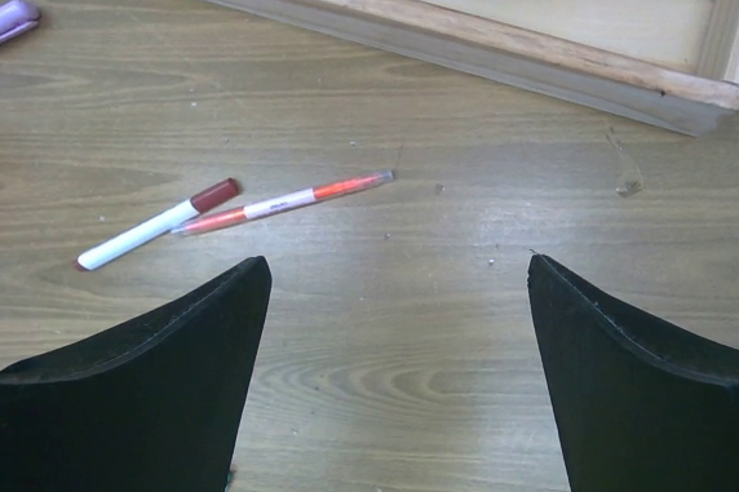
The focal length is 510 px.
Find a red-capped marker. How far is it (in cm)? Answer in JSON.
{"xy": [228, 189], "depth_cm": 34.6}
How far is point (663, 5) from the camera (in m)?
0.343
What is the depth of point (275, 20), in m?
0.366
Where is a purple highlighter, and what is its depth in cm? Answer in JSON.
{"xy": [21, 23], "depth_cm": 36.9}
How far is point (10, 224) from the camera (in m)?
0.361
